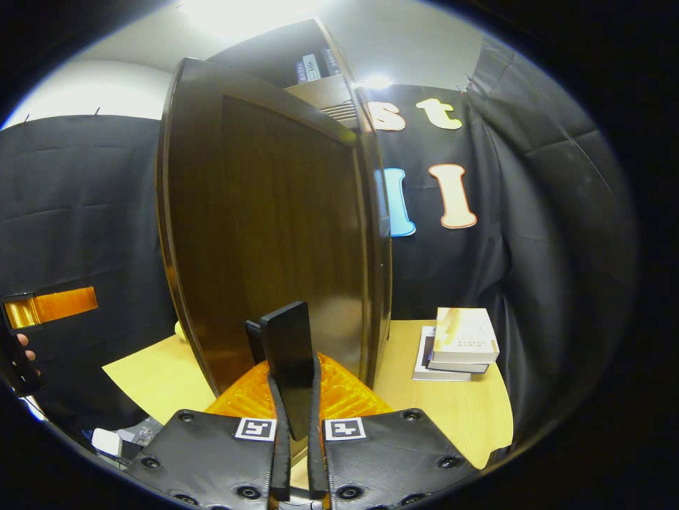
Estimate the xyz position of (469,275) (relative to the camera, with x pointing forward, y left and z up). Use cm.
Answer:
(79.4, -52.4, -8.8)

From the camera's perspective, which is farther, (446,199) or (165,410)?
(446,199)

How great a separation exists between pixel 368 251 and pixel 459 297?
692 millimetres

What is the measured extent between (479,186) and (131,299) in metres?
1.945

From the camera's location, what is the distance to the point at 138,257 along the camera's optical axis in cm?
96.5

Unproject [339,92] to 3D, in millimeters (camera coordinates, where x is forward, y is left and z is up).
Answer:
(285, -18, 305)

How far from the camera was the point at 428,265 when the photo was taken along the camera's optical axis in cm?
84.1

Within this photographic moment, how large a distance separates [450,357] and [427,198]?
2.113 feet

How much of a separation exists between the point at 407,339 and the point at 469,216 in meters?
0.558

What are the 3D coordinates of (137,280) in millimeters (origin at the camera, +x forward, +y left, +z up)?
(966, 1220, -171)

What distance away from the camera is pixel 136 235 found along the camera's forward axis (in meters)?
0.953

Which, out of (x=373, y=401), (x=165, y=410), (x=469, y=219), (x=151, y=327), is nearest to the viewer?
(x=373, y=401)

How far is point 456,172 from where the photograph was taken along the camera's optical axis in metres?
0.763

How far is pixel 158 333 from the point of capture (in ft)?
3.198

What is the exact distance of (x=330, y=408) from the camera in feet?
0.261

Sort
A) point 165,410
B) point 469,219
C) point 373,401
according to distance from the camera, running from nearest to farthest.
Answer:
point 373,401, point 165,410, point 469,219

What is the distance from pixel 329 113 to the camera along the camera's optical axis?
0.300 metres

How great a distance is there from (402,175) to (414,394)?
0.838 meters

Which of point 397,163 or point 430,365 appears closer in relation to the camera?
point 430,365

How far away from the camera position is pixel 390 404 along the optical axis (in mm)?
401

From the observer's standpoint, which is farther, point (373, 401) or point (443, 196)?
point (443, 196)

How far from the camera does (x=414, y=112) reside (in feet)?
2.651

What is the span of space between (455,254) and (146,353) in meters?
1.231
